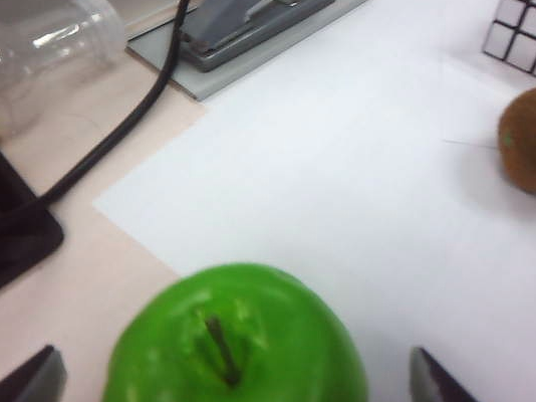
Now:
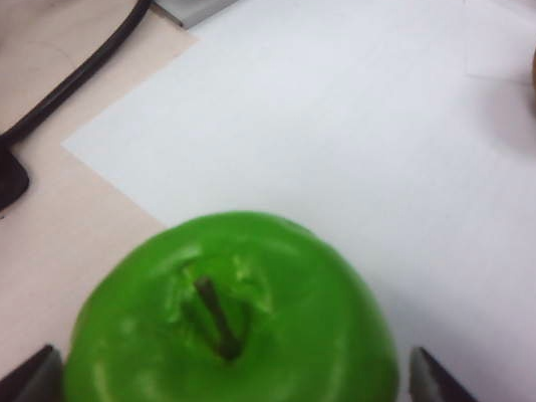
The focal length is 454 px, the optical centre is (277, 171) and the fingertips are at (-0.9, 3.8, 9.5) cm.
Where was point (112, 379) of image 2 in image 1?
[141, 397]
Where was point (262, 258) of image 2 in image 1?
[258, 302]
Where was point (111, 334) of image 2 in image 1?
[141, 361]
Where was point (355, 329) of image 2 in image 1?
[330, 359]
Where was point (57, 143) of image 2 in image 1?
[87, 202]
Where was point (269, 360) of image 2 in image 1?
[262, 385]
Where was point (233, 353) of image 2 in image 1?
[234, 379]
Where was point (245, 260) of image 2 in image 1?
[245, 303]
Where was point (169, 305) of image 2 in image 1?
[185, 339]
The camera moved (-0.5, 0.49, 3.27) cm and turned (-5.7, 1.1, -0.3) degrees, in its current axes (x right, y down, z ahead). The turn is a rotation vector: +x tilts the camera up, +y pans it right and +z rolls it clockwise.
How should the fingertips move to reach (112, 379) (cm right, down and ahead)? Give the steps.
Same point in image 1: (141, 397)
Lens distortion: small
Corrected for the turn = (141, 397) rotated by (5.7, -1.1, 0.3) degrees = (136, 344)
Parallax in y = 344 - 379 = -35 px
Pixels from centre = 344 - 171 = 173 px
Depth = (focal length · move down - pixels from centre · move ahead) / parallax = (454 · 0.49 - 173 · 3.27) / (-35) = (222.46 - 565.71) / (-35) = -343.25 / (-35) = 9.8 cm
Right of the camera = (x - centre x) · depth / focal length = (112 - 277) · 9.8 / 454 = -3.6 cm
Down from the camera = (y - centre y) · depth / focal length = (379 - 171) · 9.8 / 454 = 4.5 cm
Offset = (right, down, depth) - fingertips = (-3.6, 4.5, 9.8) - (-0.9, 3.8, 9.5) = (-2.7, 0.7, 0.3) cm
If I closed now, would that point be between the fingertips? maybe
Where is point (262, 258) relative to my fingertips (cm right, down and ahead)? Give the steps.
Same point in image 1: (258, 302)
Lens distortion: small
Corrected for the turn = (258, 302) rotated by (5.7, -1.1, 0.3) degrees = (249, 254)
Parallax in x = 249 - 262 = -13 px
Pixels from centre = 249 - 277 = -28 px
Depth = (focal length · move right - pixels from centre · move ahead) / parallax = (454 · (-0.5) - (-28) · 3.27) / (-13) = (-227 - (-91.56)) / (-13) = -135.44 / (-13) = 10.4 cm
Right of the camera = (x - centre x) · depth / focal length = (262 - 277) · 10.4 / 454 = -0.3 cm
Down from the camera = (y - centre y) · depth / focal length = (258 - 171) · 10.4 / 454 = 2.0 cm
Offset = (right, down, depth) - fingertips = (-0.3, 2.0, 10.4) - (-0.9, 3.8, 9.5) = (0.6, -1.8, 0.9) cm
If I closed now, would that point be between the fingertips? no
